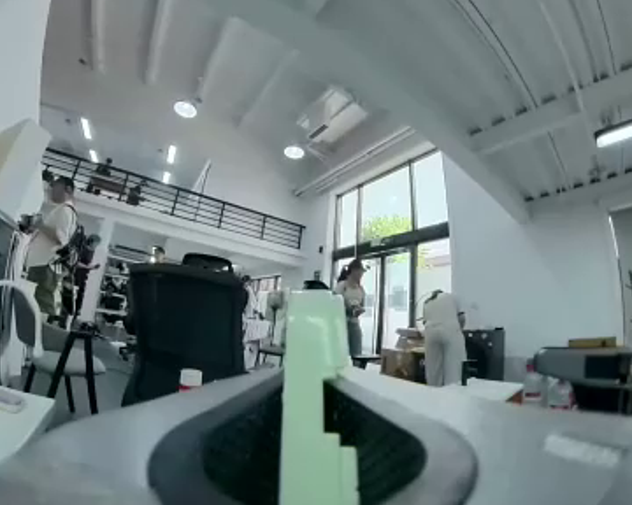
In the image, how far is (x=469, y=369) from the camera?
1595 mm

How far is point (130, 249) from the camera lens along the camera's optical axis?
4.844 m

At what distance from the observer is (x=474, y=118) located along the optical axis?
1849 millimetres

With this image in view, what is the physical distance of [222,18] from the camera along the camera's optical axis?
3428 millimetres

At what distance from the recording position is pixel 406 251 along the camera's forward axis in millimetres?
4816

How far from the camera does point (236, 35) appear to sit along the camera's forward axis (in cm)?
364.8

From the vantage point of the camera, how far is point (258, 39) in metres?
3.741

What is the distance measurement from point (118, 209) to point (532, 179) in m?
6.716

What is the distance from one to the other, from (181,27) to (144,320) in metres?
5.412

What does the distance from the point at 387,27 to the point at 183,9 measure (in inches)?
173.83

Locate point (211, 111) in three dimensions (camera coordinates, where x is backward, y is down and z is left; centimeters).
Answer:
(-545.8, -337.0, 246.8)

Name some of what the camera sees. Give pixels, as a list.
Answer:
- soap dish [313,416]

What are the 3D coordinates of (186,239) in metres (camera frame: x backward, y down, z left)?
(-5.240, -0.256, 2.757)

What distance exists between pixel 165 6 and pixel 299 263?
624.6 centimetres

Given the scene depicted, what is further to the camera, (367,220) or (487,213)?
(367,220)

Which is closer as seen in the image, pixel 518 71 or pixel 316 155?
pixel 518 71

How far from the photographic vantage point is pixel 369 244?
18.103 ft

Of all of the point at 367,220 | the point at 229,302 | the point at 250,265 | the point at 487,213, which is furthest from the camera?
the point at 250,265
